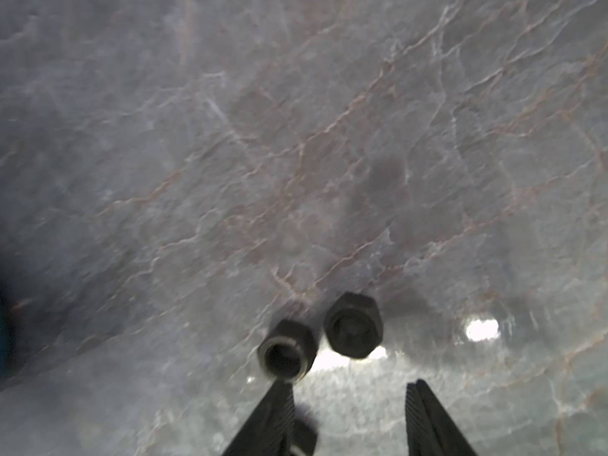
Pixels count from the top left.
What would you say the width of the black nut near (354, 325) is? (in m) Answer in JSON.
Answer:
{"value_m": 0.022}
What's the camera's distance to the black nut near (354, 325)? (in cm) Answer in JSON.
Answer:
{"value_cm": 10.6}
